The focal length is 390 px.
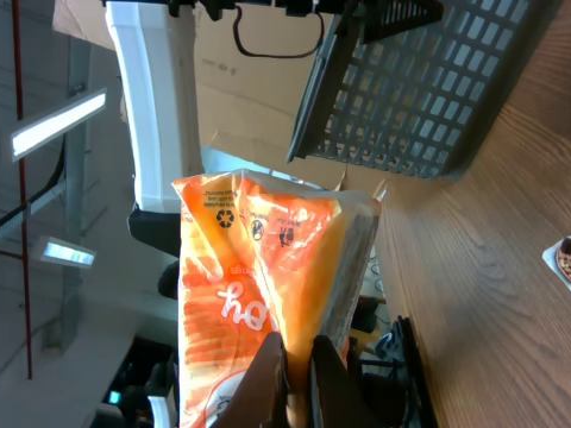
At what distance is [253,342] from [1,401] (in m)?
5.76

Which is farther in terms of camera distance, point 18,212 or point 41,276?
point 41,276

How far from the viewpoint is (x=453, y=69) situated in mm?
522

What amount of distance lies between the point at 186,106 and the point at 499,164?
424 millimetres

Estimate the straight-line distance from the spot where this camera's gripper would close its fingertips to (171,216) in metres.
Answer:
0.30

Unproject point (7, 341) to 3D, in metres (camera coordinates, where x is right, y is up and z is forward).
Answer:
(-3.077, -1.421, 4.404)

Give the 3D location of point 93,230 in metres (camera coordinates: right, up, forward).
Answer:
(-2.186, -0.184, 4.498)

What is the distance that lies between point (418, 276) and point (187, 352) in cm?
62.2

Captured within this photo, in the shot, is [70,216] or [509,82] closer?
[509,82]

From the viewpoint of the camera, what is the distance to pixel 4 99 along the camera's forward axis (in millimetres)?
3293

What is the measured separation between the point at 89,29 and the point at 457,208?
32.21 inches

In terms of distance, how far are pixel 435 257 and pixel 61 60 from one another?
383.4cm

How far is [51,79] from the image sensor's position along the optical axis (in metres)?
3.47

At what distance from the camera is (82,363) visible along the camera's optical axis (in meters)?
5.03

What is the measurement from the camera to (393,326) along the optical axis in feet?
2.16

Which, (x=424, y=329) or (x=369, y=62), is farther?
(x=424, y=329)

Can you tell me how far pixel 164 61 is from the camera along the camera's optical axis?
311mm

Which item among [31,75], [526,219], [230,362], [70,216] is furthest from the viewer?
[70,216]

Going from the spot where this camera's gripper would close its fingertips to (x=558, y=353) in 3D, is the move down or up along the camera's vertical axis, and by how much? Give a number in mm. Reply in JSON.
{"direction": "down", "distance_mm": 94}

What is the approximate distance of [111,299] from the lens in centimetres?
502.5

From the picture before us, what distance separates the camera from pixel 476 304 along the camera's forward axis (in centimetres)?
47.9

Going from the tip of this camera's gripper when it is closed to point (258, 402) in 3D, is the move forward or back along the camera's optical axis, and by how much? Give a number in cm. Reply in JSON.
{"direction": "back", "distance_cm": 3.2}

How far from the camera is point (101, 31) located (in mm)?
821

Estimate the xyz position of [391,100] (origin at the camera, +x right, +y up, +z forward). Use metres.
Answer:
(0.153, 0.162, 0.544)

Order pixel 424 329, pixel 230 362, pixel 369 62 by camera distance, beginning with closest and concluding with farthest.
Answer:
pixel 230 362 < pixel 369 62 < pixel 424 329

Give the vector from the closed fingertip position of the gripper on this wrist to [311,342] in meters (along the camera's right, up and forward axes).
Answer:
(0.001, 0.006, -0.011)

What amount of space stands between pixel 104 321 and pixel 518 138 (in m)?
5.63
